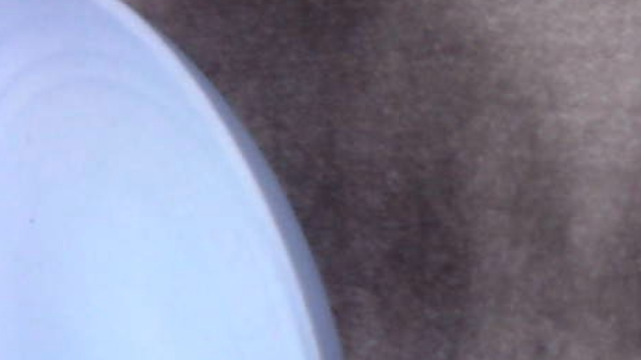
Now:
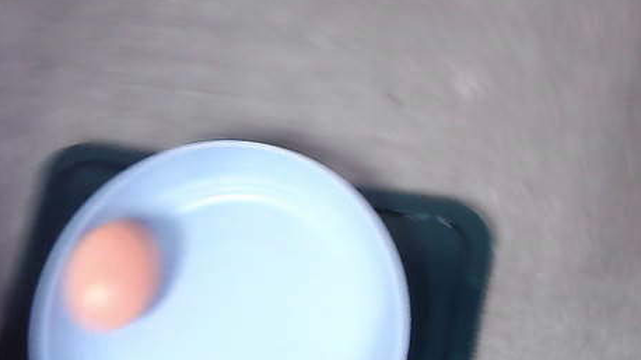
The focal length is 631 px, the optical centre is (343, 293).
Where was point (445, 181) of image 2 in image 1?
out of view
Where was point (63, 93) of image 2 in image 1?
out of view
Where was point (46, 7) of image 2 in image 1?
out of view
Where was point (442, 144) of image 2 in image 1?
out of view
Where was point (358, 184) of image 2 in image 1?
out of view
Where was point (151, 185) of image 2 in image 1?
out of view
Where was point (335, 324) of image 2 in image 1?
out of view
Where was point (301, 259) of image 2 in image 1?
out of view
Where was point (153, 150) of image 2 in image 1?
out of view
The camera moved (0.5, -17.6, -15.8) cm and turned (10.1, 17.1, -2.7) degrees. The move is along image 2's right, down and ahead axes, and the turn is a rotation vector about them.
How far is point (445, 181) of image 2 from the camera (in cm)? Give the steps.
In image 1: out of view, so can't triangulate
Estimated depth ≈ 35.2 cm
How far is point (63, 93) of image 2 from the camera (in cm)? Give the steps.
In image 1: out of view, so can't triangulate
Estimated depth ≈ 40.2 cm
